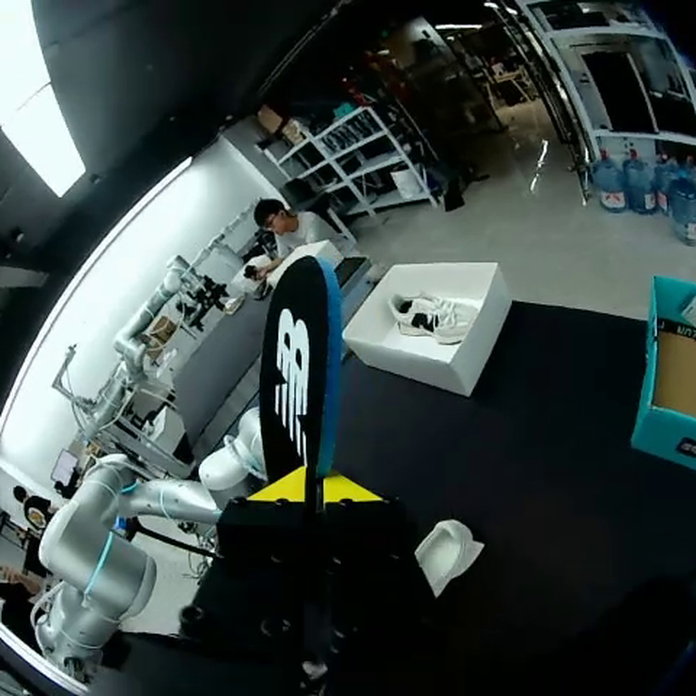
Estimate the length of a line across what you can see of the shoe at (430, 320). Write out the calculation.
Physical size ≈ 10.8 cm
Opposite edges: (427, 336), (436, 297)
Size in the image = √((436 - 427)² + (336 - 297)²) = 40 px
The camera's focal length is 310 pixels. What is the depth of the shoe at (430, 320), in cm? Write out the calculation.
Distance from the camera = focal length × physical size / size in the image = 310 × 10.8 / 40 = 83.7 cm
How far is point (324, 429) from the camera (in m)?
0.111
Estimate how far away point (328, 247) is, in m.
1.529
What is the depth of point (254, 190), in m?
4.380
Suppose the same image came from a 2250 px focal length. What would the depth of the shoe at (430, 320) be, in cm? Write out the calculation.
Distance from the camera = focal length × physical size / size in the image = 2250 × 10.8 / 40 = 607.5 cm
